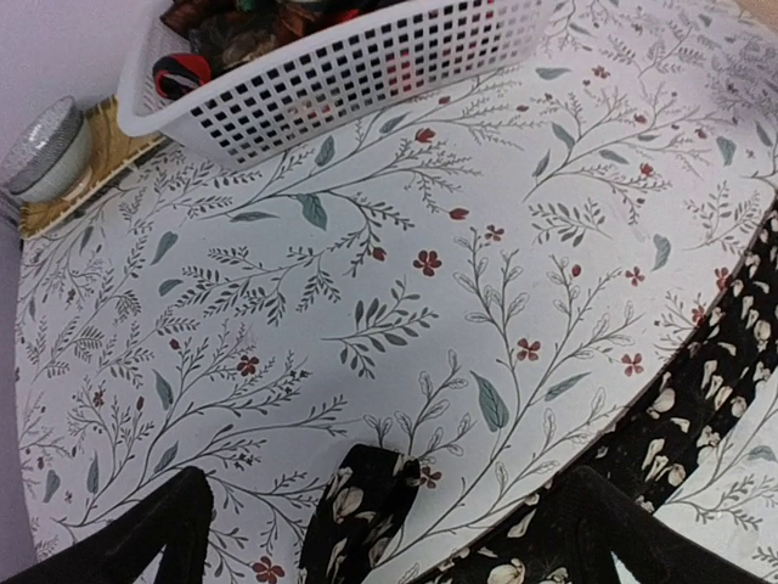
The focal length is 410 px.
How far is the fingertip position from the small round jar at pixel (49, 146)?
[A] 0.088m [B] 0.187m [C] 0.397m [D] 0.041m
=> C
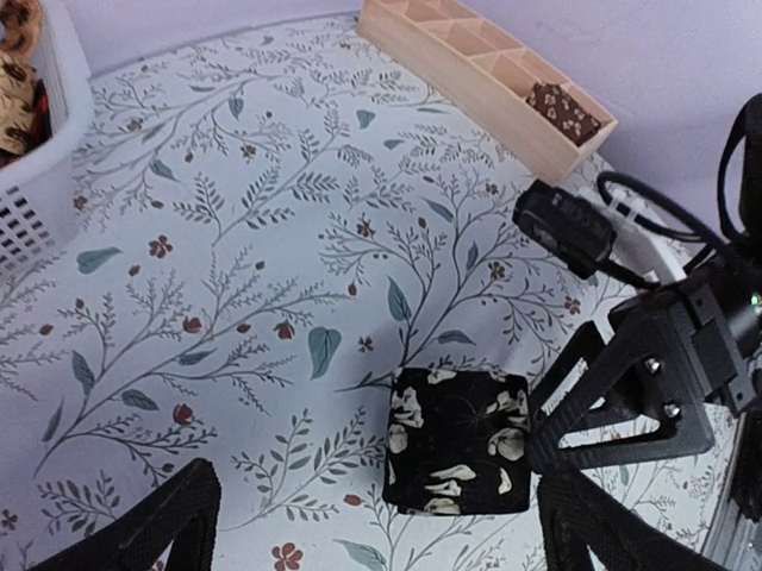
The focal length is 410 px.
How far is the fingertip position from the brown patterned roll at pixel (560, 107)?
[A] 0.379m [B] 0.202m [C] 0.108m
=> A
